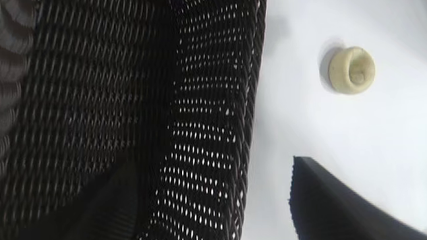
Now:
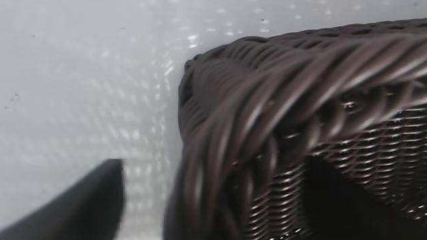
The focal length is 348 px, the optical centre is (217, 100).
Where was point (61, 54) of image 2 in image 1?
out of view
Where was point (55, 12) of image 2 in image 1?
out of view
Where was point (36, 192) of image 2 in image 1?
out of view
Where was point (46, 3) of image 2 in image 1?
out of view
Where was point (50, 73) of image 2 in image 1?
out of view
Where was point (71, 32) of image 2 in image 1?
out of view
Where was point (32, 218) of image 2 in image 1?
on the gripper
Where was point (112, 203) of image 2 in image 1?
on the gripper
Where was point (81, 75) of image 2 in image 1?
out of view
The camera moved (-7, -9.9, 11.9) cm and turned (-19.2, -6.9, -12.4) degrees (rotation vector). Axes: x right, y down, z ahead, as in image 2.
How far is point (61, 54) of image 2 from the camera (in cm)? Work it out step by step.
In image 1: out of view, so can't triangulate
Estimated depth: about 14.5 cm
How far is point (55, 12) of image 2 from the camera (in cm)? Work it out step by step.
In image 1: out of view, so can't triangulate
Estimated depth: about 13.9 cm
